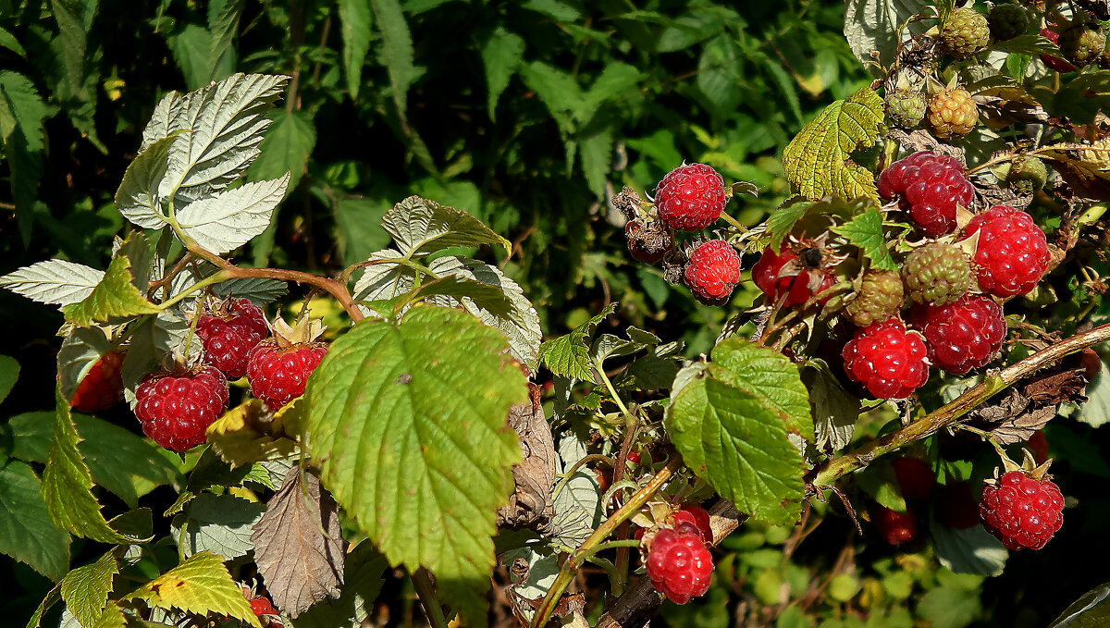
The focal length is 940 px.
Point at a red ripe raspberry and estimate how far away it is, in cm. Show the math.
Pixel: (928, 189)
Endpoints: (886, 168), (966, 206)
Size in the image = sqrt((966 - 886)^2 + (206 - 168)^2) = 89 px
Real size: about 2.0 cm
Distance from the camera = focal length * real size / size in the image = 940 * 2.0 / 89 = 21.1 cm
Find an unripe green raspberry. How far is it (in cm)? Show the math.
Pixel: (937, 274)
Endpoints: (904, 281), (970, 267)
Size in the image = sqrt((970 - 904)^2 + (281 - 267)^2) = 67 px
Real size: about 1.5 cm
Distance from the camera = focal length * real size / size in the image = 940 * 1.5 / 67 = 21.0 cm
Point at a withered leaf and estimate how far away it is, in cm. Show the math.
Pixel: (300, 544)
Endpoints: (300, 468), (300, 614)
Size in the image = 614 - 468 = 146 px
Real size: about 3.4 cm
Distance from the camera = focal length * real size / size in the image = 940 * 3.4 / 146 = 21.9 cm
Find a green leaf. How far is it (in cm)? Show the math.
Pixel: (745, 427)
Endpoints: (714, 348), (778, 523)
Size in the image = sqrt((778 - 714)^2 + (523 - 348)^2) = 186 px
Real size: about 3.9 cm
Distance from the camera = focal length * real size / size in the image = 940 * 3.9 / 186 = 19.7 cm
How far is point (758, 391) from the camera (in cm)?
19.7
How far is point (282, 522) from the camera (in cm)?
21.8
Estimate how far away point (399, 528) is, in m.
0.176
